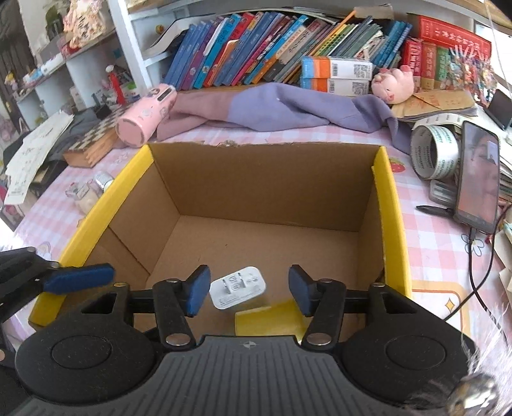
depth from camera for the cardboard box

It's roughly 14 cm from the lens.

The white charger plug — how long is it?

It's 5 cm long.

